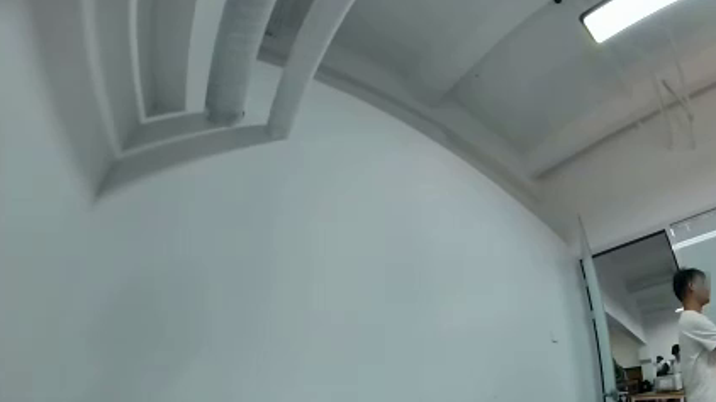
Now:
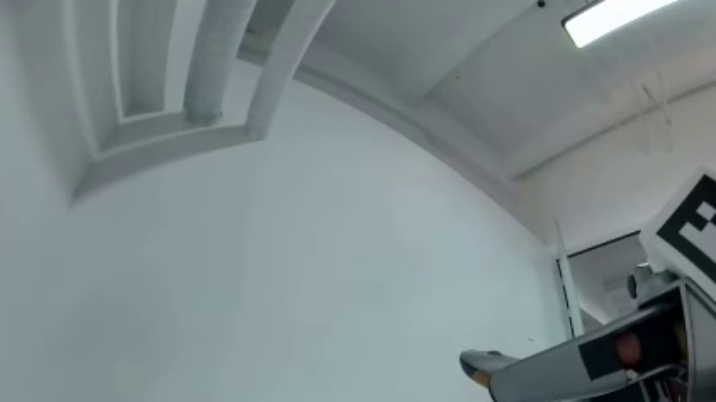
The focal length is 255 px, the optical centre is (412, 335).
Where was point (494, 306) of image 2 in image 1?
[518, 306]
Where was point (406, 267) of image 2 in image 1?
[430, 266]
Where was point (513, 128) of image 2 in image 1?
[533, 126]
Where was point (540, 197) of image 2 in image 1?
[562, 196]
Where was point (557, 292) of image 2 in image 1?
[580, 294]
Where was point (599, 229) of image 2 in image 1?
[623, 229]
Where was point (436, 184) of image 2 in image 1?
[459, 182]
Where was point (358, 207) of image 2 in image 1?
[382, 206]
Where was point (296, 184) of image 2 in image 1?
[319, 182]
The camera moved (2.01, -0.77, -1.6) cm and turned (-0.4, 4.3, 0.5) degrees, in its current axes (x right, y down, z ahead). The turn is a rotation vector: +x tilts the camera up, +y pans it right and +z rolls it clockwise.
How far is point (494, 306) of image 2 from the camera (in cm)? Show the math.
Match in image 1: (518, 306)
Lens distortion: small
Without the rotation = (518, 306) rotated by (0.4, -4.3, -0.5) degrees = (496, 304)
Shift in x = 496 − 494 = 2 px, too small to triangulate
Estimated depth ≈ 154.1 cm
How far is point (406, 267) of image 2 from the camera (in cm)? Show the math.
Match in image 1: (430, 266)
Lens distortion: small
Without the rotation = (430, 266) rotated by (0.4, -4.3, -0.5) degrees = (410, 264)
Shift in x = 410 − 406 = 4 px, too small to triangulate
Estimated depth ≈ 110.9 cm
